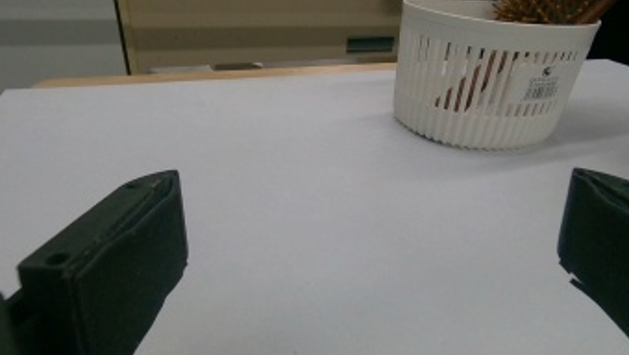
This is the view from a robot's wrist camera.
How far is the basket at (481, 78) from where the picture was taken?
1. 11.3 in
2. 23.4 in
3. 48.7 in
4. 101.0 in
1
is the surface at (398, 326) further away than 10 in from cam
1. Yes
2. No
2
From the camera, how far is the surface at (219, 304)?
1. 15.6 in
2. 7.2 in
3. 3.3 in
2
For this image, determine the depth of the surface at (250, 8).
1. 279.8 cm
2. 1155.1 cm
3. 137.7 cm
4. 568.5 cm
3
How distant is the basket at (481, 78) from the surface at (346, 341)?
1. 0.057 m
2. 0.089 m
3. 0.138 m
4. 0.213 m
4
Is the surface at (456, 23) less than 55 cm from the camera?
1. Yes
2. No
1
